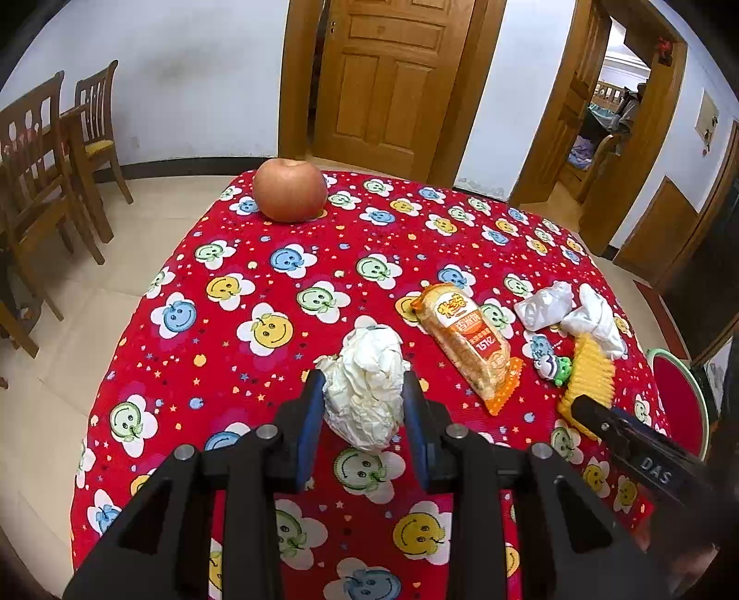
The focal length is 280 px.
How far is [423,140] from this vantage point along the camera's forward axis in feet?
4.66

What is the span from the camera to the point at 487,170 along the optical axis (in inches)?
51.98

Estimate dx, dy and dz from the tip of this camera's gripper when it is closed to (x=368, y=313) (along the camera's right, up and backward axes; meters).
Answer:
(0.002, 0.029, -0.078)

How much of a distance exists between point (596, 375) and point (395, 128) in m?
1.68

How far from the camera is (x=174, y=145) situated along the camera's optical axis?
1255mm

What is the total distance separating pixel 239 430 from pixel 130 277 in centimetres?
119.9

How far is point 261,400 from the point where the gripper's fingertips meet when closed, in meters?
0.07

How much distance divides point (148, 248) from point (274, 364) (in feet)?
4.23

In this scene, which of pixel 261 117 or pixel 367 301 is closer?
pixel 367 301

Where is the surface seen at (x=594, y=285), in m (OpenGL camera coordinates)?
(0.319, 0.029, -0.301)

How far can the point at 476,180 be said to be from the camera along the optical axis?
4.528 feet

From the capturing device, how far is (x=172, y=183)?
1356 millimetres

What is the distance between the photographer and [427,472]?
0.213 ft

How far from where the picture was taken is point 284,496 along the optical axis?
119 mm

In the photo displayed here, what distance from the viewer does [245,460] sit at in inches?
2.42

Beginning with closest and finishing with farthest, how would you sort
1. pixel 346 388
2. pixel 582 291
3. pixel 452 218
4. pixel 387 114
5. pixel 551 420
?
pixel 346 388 → pixel 551 420 → pixel 582 291 → pixel 452 218 → pixel 387 114

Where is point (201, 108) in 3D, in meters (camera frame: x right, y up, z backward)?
(-0.919, 1.102, -1.096)

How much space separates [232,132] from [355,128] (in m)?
0.74

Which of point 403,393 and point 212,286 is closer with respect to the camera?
point 403,393

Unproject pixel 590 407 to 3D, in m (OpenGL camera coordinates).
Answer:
(0.148, -0.067, -0.135)

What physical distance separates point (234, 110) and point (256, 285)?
4.976 ft

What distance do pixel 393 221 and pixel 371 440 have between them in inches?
9.54

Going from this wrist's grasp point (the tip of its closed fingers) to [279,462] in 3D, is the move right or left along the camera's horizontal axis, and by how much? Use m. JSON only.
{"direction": "left", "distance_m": 0.023}

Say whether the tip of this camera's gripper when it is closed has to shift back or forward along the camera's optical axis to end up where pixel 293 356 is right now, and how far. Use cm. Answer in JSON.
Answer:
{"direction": "forward", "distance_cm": 4.6}

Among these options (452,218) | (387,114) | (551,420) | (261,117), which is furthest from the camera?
(387,114)

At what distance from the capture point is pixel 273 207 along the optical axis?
0.821 ft
